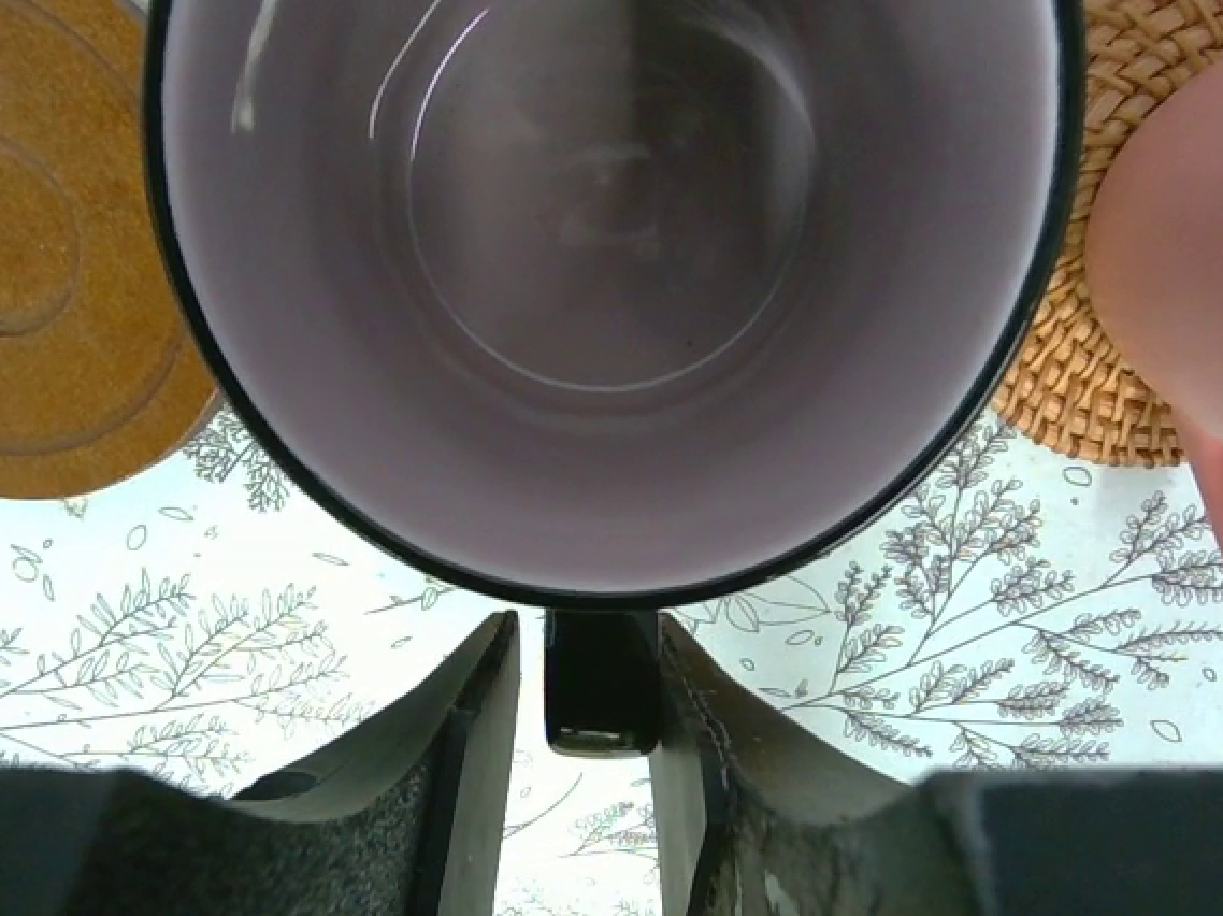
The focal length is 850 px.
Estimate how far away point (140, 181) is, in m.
0.16
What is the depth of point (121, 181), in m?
0.16
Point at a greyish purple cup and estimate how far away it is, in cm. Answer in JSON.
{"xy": [602, 299], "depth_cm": 16.5}
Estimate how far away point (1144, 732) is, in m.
0.21
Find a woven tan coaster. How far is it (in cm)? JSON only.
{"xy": [1071, 396], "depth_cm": 17.5}
